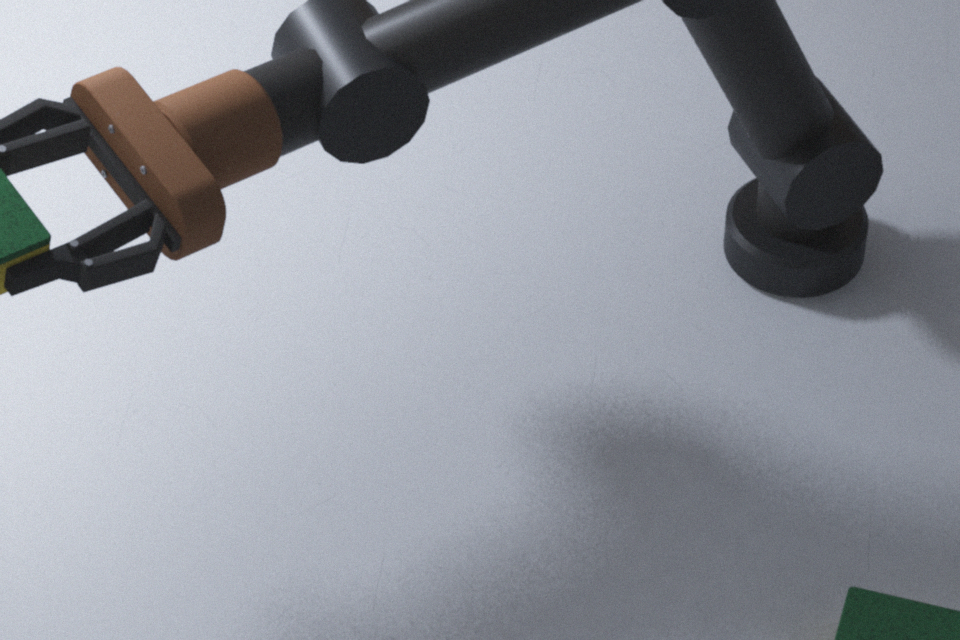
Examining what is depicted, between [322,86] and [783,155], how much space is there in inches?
12.31

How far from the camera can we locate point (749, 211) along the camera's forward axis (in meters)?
1.84

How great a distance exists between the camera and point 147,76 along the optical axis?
1.99 meters

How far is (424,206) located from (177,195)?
0.36 meters

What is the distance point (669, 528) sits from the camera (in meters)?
1.69

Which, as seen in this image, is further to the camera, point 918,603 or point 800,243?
point 800,243

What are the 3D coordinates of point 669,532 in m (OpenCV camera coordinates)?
(0.116, 0.130, 1.688)

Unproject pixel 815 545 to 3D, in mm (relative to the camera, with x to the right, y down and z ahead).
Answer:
(204, 137, 1680)

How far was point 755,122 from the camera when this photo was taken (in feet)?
5.67

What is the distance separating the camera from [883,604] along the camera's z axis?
1603 mm

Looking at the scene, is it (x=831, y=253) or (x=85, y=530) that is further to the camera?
(x=831, y=253)

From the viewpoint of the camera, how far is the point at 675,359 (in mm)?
1790

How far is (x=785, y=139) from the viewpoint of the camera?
68.49 inches

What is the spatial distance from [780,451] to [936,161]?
0.30 meters

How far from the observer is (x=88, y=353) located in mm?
1795

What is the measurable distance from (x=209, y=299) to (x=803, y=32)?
19.63 inches

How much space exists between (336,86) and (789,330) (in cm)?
37.0

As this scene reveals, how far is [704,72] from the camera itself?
78.36 inches

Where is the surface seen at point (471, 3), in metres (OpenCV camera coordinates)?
(-0.005, -0.186, 1.625)

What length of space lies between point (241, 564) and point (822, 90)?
18.57 inches
